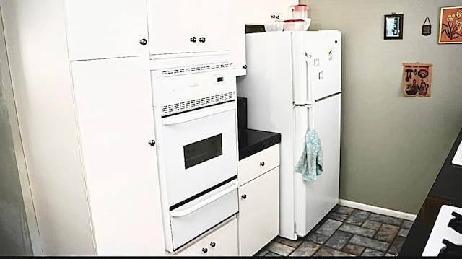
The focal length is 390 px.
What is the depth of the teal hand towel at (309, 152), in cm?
282.6
